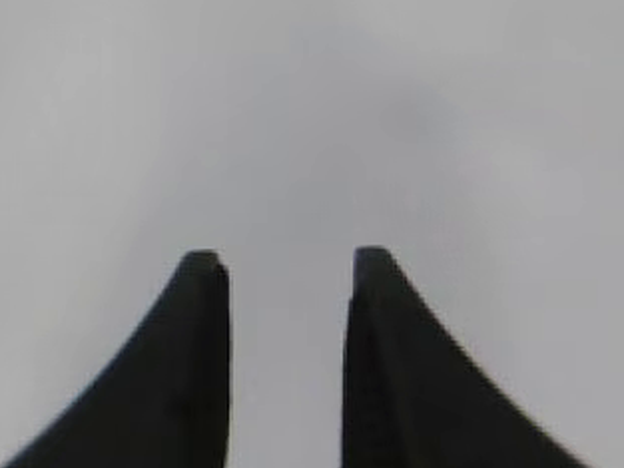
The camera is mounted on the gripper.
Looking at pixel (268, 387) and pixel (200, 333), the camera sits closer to pixel (200, 333).
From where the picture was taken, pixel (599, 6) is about 343 mm away.
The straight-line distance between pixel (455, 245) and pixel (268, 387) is 77 mm.
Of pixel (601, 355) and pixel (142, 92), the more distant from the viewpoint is pixel (601, 355).
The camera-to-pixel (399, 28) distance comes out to 303 mm.
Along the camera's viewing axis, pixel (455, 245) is 321 mm out.
